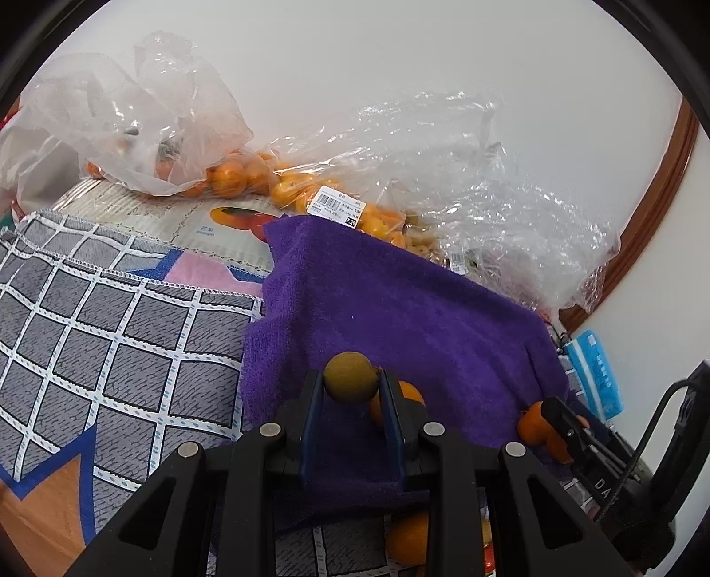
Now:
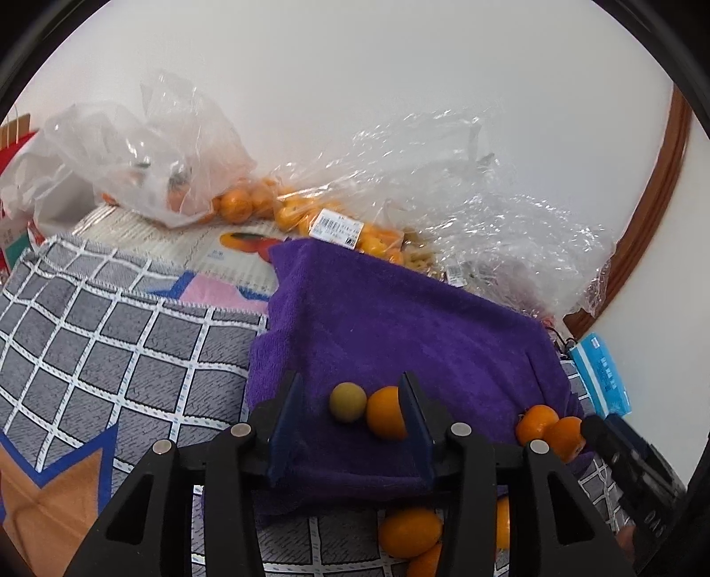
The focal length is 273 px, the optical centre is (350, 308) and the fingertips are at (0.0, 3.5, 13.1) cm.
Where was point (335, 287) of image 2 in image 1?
[336, 270]
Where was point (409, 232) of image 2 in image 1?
[410, 215]
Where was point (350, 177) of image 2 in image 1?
[353, 154]
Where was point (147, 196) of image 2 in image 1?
[134, 165]
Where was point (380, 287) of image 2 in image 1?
[383, 271]
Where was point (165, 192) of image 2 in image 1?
[153, 161]
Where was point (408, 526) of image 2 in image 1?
[421, 534]
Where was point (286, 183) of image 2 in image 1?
[283, 157]
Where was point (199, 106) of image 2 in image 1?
[197, 65]
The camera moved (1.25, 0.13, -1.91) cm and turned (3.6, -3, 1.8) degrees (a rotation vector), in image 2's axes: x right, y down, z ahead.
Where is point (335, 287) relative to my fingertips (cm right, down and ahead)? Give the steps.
Match in image 1: (336, 270)
Lens distortion: small
Corrected for the turn = (336, 270) rotated by (-3.6, 3, -1.8) degrees = (349, 288)
Parallax in x = 349 - 335 = 14 px
Pixels from centre = 349 - 350 = -1 px
Depth = (focal length · move right - pixels from centre · move ahead) / parallax = (273 · 1.25 - (-1) · (-1.91)) / 14 = (341.25 - 1.91) / 14 = 339.34 / 14 = 24.2 cm
Right of the camera = (x - centre x) · depth / focal length = (335 - 350) · 24.2 / 273 = -1.3 cm
Down from the camera = (y - centre y) · depth / focal length = (287 - 308) · 24.2 / 273 = -1.9 cm
Offset = (right, down, depth) - fingertips = (-1.3, -1.9, 24.2) - (0.0, 3.5, 13.1) = (-1.3, -5.4, 11.1) cm
Between the fingers? no
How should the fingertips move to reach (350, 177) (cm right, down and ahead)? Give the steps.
Match in image 1: (353, 154)
Lens distortion: too large to triangulate
Depth by eye ≈ 28.8 cm
Right of the camera ≈ 0.0 cm
Down from the camera ≈ -15.0 cm
Offset = (right, down, depth) - fingertips = (0.0, -15.0, 28.8) - (0.0, 3.5, 13.1) = (0.0, -18.5, 15.7) cm
Between the fingers? no
